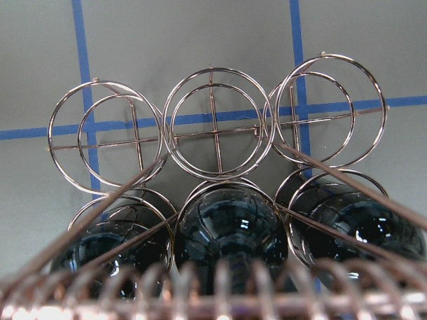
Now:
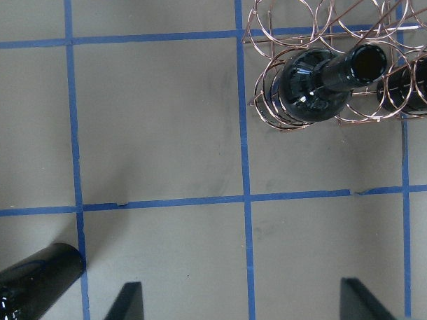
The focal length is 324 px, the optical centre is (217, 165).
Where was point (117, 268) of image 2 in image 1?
out of view
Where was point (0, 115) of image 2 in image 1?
out of view
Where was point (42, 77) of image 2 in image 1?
out of view
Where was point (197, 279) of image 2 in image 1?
out of view
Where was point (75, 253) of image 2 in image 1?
out of view
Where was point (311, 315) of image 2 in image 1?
out of view
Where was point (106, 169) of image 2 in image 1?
out of view
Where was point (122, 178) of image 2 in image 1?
out of view
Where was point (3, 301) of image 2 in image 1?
out of view
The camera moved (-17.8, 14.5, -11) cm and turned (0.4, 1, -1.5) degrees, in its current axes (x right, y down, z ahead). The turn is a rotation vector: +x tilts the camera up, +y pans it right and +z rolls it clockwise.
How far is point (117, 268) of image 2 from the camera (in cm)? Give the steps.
In image 1: out of view, so can't triangulate
Estimated depth ≈ 47.8 cm
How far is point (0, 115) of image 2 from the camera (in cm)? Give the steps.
In image 1: out of view, so can't triangulate
Estimated depth ≈ 46.2 cm
